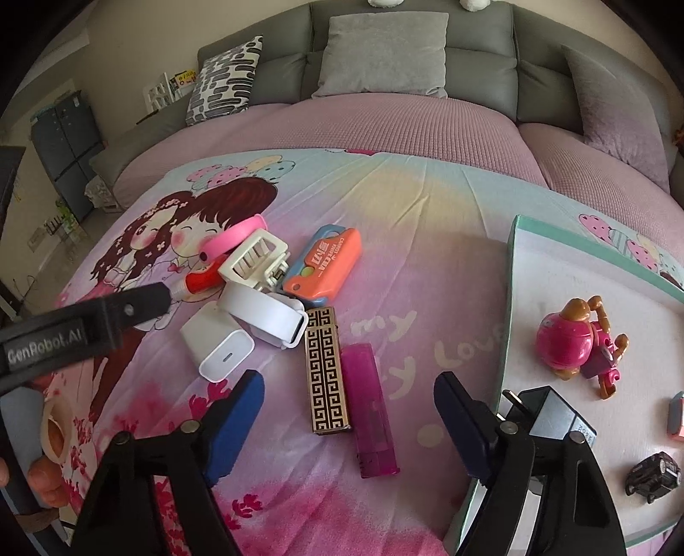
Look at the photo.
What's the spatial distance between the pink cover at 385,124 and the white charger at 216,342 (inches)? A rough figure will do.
18 inches

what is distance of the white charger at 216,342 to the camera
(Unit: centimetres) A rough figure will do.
15 centimetres

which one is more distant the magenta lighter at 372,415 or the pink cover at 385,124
The pink cover

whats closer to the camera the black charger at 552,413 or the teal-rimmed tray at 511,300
The black charger

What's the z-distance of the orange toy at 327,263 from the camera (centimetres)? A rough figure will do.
18 centimetres

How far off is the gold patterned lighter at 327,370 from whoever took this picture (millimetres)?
146 millimetres

